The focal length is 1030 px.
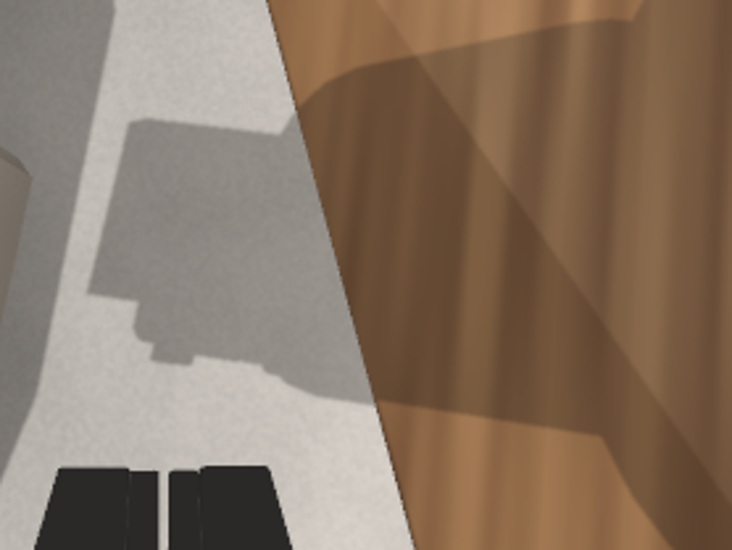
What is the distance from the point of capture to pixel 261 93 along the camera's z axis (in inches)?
4.49

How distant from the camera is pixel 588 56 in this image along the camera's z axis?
0.378 feet

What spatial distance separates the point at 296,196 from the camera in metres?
0.113

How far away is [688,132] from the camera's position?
0.376ft

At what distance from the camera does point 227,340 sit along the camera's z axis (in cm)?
11.1

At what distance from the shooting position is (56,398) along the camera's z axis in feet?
0.362

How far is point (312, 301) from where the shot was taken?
112 millimetres

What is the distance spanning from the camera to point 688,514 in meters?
0.111
